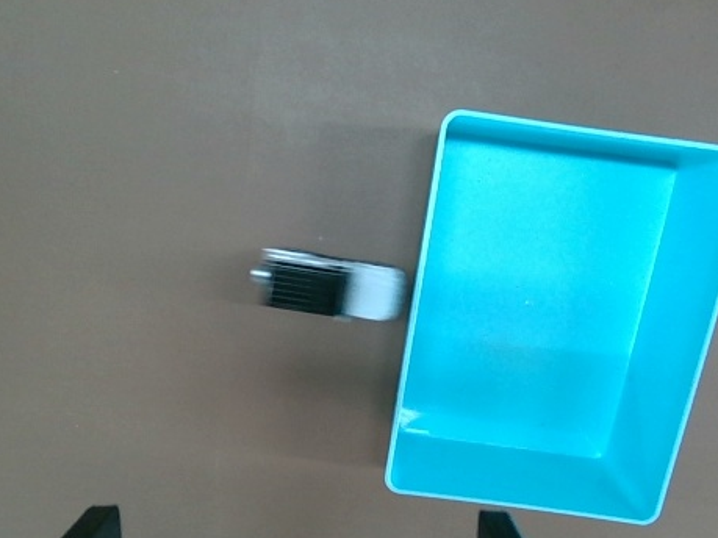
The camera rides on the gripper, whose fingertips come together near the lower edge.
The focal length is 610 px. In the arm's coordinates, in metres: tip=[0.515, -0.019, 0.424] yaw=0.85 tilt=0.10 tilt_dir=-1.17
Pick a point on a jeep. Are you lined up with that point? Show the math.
Jeep: pixel (327, 288)
Where the gripper would land: (347, 284)
Error right in the image ≈ -0.017 m
Error up in the image ≈ -0.003 m
Image right, in the arm's axes = (cos(yaw), sin(yaw)) = (cos(0.85), sin(0.85)) = (0.660, 0.751)
Image up, in the arm's axes = (-sin(yaw), cos(yaw)) = (-0.751, 0.660)
Move = error right × image right + error up × image up = -0.017 × (0.660, 0.751) + (-0.003) × (-0.751, 0.660) = (-0.009, -0.015) m
Target = tip + move = (0.515, -0.019) + (-0.009, -0.015) = (0.506, -0.034) m
Length of the move = √((-0.009)² + (-0.015)²) = 0.017 m
Lined up (within 0.02 m)? 0.017 < 0.02, so yes
